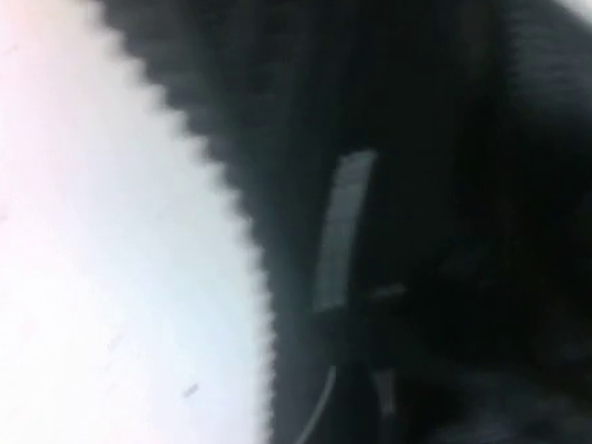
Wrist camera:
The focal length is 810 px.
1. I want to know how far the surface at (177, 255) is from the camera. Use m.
Looks like 0.448 metres.
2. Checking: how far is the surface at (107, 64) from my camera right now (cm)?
Estimated at 48.5 centimetres.
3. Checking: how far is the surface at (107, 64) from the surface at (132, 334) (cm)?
It's about 16.4 centimetres.
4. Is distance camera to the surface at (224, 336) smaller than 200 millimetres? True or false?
False
